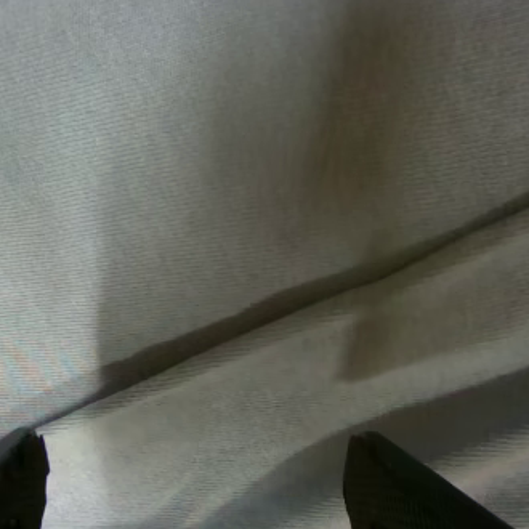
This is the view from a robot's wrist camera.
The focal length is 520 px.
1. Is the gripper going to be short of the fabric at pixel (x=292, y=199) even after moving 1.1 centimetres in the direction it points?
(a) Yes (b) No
a
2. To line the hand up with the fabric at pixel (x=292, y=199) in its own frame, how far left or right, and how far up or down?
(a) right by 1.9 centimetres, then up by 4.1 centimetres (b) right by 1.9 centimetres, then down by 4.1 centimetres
a
